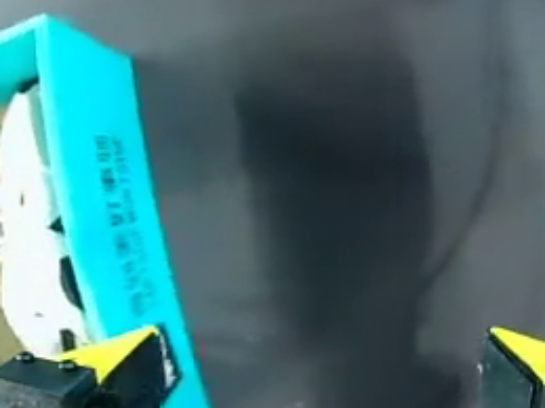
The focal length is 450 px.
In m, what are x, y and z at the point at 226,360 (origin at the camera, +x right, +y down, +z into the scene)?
(-0.046, 0.147, 0.400)

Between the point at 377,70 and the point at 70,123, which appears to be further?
the point at 377,70

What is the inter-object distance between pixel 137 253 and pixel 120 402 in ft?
0.854

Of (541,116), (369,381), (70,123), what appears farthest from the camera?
(369,381)

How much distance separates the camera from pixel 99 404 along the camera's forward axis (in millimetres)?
81

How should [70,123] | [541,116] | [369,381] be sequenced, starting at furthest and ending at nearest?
[369,381]
[541,116]
[70,123]

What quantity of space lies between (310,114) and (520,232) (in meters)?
0.219

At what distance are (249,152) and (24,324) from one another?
0.786ft

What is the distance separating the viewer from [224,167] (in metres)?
0.383

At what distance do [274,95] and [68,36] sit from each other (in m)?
0.179

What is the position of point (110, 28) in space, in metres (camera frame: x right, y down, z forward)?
(-0.159, -0.163, 0.383)

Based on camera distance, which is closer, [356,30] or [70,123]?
[70,123]

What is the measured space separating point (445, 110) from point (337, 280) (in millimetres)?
175

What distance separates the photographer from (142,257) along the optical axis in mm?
342

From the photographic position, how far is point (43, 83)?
0.249 m

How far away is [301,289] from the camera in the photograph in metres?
0.386

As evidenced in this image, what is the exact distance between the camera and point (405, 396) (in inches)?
15.19

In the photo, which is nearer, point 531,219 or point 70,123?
point 70,123

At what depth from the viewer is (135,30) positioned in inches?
14.99

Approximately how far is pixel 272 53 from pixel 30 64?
0.208 meters

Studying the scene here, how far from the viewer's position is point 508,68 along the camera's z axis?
34.6 cm

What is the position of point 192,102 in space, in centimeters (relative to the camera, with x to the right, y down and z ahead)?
(-7.1, -8.8, 38.1)

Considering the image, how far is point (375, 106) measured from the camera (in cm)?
36.4
